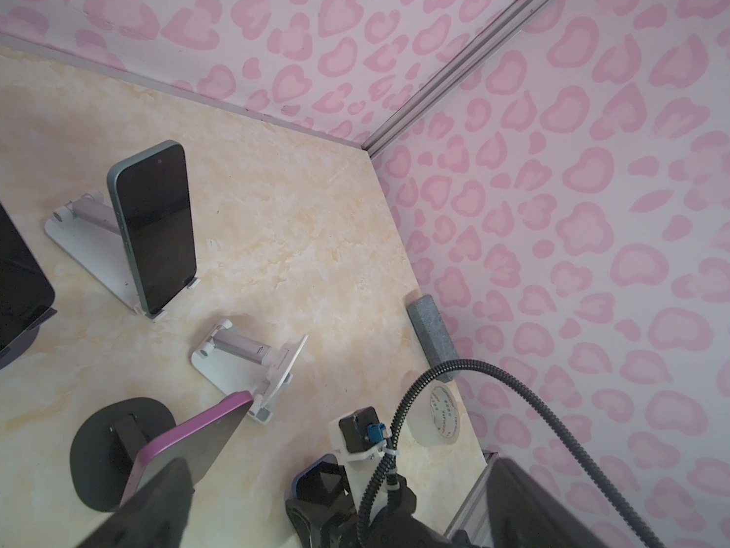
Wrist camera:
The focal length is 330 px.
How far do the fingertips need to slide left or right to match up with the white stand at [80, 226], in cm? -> left by 25 cm
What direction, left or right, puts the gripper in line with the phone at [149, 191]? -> left
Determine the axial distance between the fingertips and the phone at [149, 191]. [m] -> 0.20 m
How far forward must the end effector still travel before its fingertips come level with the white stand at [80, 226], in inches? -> 10 in
